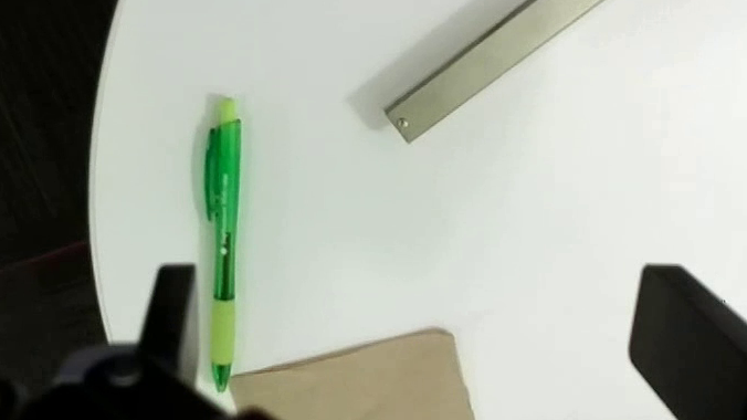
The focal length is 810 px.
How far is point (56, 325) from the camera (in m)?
1.11
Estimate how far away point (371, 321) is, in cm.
36.9
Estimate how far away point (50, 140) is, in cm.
103.1
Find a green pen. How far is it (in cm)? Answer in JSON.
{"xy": [222, 151], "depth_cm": 33.8}
